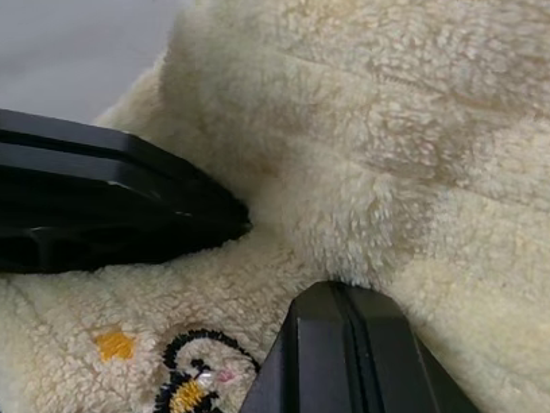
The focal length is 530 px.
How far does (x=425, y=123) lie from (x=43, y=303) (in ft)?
0.246

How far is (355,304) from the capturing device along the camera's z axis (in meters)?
0.084

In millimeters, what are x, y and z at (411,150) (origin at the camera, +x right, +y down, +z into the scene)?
(21, -9, 83)

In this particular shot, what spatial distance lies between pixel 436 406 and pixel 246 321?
4.0 cm

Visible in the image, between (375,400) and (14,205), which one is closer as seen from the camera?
(375,400)

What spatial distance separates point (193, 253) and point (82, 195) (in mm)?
24

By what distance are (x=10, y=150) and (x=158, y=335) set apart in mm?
45

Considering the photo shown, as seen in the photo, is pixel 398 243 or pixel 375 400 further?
pixel 398 243

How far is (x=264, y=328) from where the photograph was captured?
3.68 inches

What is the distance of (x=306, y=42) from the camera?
8.8 centimetres

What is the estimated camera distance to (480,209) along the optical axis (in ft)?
0.270

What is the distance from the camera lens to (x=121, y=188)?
0.333ft

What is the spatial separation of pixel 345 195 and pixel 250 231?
0.026 m

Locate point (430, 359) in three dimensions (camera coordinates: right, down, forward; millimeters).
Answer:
(22, 21, 73)

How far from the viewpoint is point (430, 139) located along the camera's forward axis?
8.2 centimetres

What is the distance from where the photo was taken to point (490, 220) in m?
0.081

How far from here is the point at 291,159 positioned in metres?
0.098

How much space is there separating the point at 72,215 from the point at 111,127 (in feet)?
0.106

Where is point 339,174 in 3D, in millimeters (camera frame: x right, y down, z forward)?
(11, -5, 91)

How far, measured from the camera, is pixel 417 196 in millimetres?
86

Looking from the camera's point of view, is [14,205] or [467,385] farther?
[14,205]
